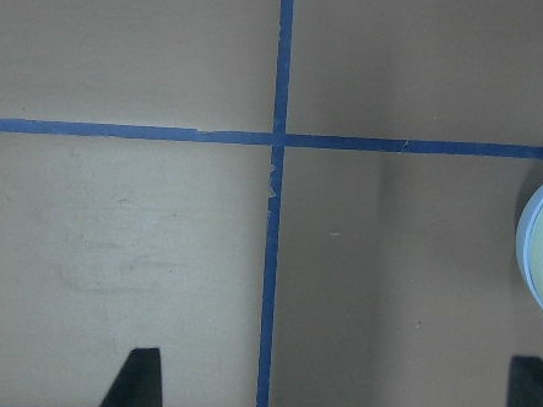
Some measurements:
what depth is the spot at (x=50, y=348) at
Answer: Roughly 47.9 cm
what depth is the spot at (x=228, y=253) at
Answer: Roughly 46.6 cm
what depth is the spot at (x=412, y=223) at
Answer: Roughly 46.6 cm
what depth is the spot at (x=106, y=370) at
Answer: Roughly 48.4 cm
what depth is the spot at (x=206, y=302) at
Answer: Roughly 47.4 cm
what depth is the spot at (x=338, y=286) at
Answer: Roughly 47.5 cm
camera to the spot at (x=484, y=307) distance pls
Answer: Roughly 48.2 cm
